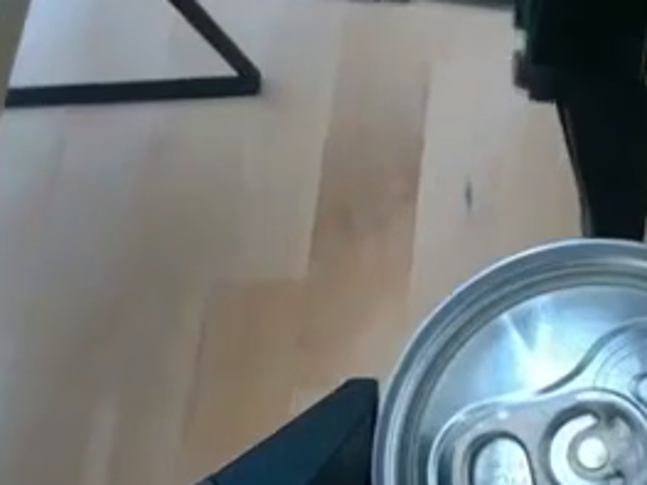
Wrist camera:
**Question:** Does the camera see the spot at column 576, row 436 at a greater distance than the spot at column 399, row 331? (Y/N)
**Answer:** N

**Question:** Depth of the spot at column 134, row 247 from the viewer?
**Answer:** roughly 0.402 m

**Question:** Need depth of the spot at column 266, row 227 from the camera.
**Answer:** roughly 0.378 m

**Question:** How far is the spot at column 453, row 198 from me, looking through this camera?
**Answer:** roughly 0.346 m

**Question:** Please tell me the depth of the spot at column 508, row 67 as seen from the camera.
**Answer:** roughly 0.356 m

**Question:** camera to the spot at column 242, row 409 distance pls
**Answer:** roughly 0.352 m

